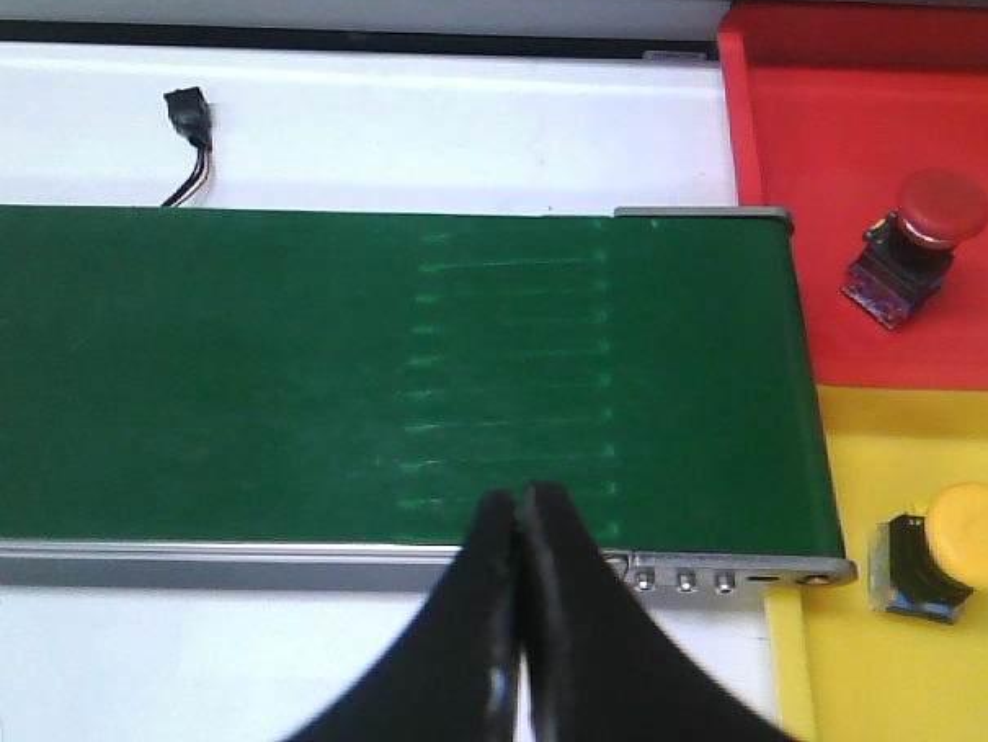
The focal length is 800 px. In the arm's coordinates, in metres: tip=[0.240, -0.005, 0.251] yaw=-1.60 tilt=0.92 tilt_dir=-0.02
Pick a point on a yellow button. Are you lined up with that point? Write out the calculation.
Yellow button: at (985, 541)
Going straight down, the gripper lands at: (550, 736)
Error right in the picture ≈ 0.151 m
Error up in the picture ≈ 0.049 m
Picture right, in the arm's axes = (cos(yaw), sin(yaw)) = (cos(-1.60), sin(-1.60)) = (-0.029, -1.000)
Picture up, in the arm's axes = (-sin(yaw), cos(yaw)) = (1.000, -0.029)
Move = error right * picture right + error up * picture up = 0.151 * (-0.029, -1.000) + 0.049 * (1.000, -0.029) = (0.045, -0.152) m
New position = tip + move = (0.240, -0.005) + (0.045, -0.152) = (0.285, -0.157) m
Distance to move = sqrt(0.045^2 + (-0.152)^2) = 0.159 m
Lined up (within 0.02 m)? 0.159 >= 0.02, so no
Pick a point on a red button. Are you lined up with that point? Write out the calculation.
Red button: at (944, 210)
Going straight down, the gripper lands at: (550, 736)
Error right in the picture ≈ 0.176 m
Error up in the picture ≈ 0.191 m
Picture right, in the arm's axes = (cos(yaw), sin(yaw)) = (cos(-1.60), sin(-1.60)) = (-0.029, -1.000)
Picture up, in the arm's axes = (-sin(yaw), cos(yaw)) = (1.000, -0.029)
Move = error right * picture right + error up * picture up = 0.176 * (-0.029, -1.000) + 0.191 * (1.000, -0.029) = (0.186, -0.182) m
New position = tip + move = (0.240, -0.005) + (0.186, -0.182) = (0.426, -0.187) m
Distance to move = sqrt(0.186^2 + (-0.182)^2) = 0.260 m
Lined up (within 0.02 m)? 0.260 >= 0.02, so no
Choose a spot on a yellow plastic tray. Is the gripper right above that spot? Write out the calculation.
Yellow plastic tray: at (861, 672)
Going straight down, the gripper lands at: (550, 736)
Error right in the picture ≈ 0.126 m
Error up in the picture ≈ 0.022 m
Picture right, in the arm's axes = (cos(yaw), sin(yaw)) = (cos(-1.60), sin(-1.60)) = (-0.029, -1.000)
Picture up, in the arm's axes = (-sin(yaw), cos(yaw)) = (1.000, -0.029)
Move = error right * picture right + error up * picture up = 0.126 * (-0.029, -1.000) + 0.022 * (1.000, -0.029) = (0.018, -0.127) m
New position = tip + move = (0.240, -0.005) + (0.018, -0.127) = (0.258, -0.132) m
Distance to move = sqrt(0.018^2 + (-0.127)^2) = 0.128 m
Lined up (within 0.02 m)? 0.128 >= 0.02, so no
